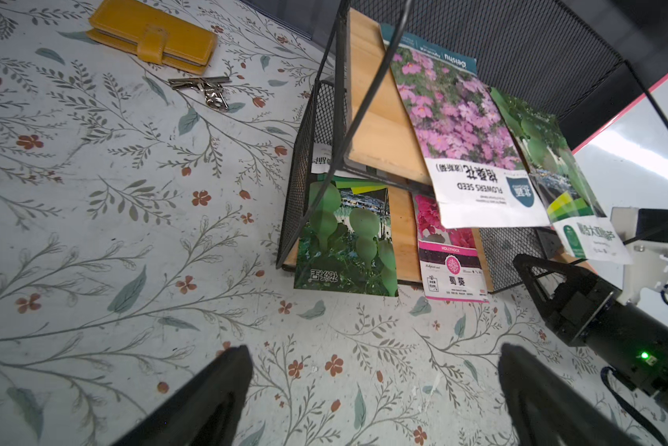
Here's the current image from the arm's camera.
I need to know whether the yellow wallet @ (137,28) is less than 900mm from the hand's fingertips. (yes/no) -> yes
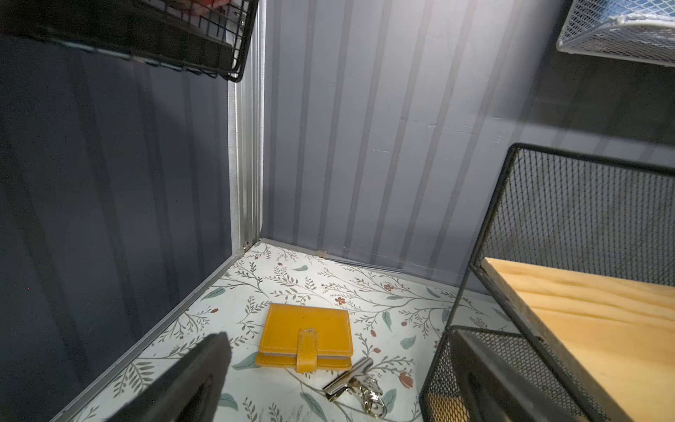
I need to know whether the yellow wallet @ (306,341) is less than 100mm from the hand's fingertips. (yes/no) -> no
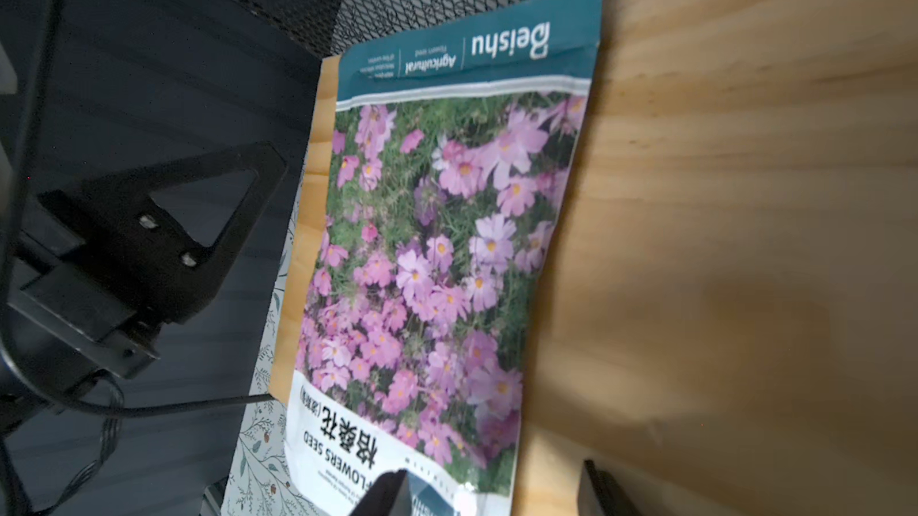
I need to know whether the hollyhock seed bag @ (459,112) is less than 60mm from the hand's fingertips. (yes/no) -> no
